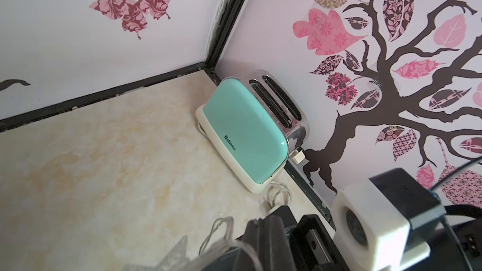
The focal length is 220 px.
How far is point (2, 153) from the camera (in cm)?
39.9
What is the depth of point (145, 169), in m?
0.503
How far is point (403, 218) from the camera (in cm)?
11.1
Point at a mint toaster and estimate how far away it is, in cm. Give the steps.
Pixel: (252, 120)
Endpoints: (219, 83), (285, 162)
Size in pixels = √((285 − 219)² + (162 − 83)²) = 103 px
True size ≈ 24.5 cm
Distance = focal length × true size ÷ size in pixels = 220 × 24.5 ÷ 103 = 52.3 cm
